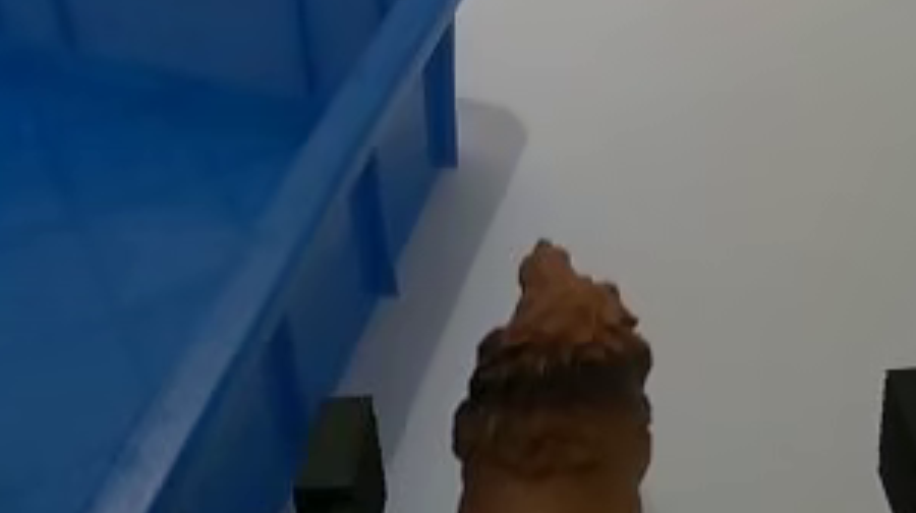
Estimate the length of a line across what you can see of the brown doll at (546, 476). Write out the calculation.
Real span ≈ 3.0 cm
Edges: (463, 469), (639, 484)
Apparent span = √((639 − 463)² + (484 − 469)²) = 177 px
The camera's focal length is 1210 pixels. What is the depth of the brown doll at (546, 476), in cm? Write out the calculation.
Distance = focal length × real span ÷ apparent span = 1210 × 3.0 ÷ 177 = 20.5 cm
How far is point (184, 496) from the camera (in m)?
0.18
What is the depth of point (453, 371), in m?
0.28
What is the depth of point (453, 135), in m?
0.32
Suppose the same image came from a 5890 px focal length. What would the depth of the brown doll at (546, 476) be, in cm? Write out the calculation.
Distance = focal length × real span ÷ apparent span = 5890 × 3.0 ÷ 177 = 99.8 cm
